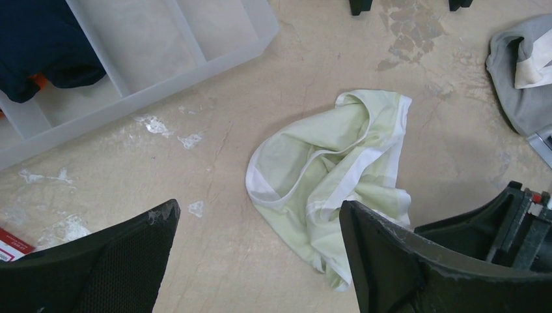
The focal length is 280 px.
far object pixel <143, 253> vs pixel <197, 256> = pixel <197, 256>
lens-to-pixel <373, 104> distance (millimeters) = 313
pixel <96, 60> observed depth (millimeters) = 221
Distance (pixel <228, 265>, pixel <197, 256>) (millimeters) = 34
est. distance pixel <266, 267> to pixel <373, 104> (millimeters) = 217
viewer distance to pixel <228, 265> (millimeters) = 299
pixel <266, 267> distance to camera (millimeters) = 311
